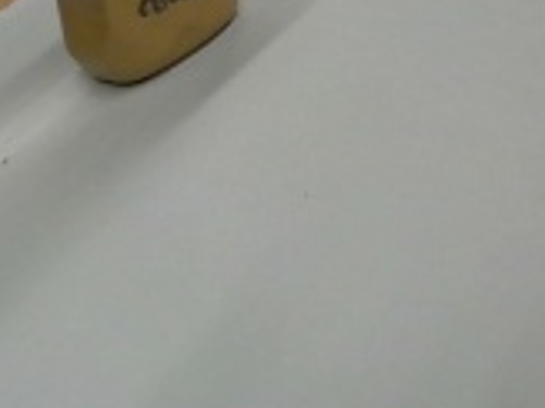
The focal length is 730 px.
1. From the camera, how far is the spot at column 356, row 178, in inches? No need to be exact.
Around 10 in.
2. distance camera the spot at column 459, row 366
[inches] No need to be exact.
Around 7 in.
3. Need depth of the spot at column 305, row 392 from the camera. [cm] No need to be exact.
Around 19 cm.
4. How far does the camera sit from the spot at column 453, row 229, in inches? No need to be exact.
Around 9 in.
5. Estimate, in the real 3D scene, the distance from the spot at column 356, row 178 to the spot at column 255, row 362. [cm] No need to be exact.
Around 8 cm.
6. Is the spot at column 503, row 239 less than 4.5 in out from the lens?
Nope.
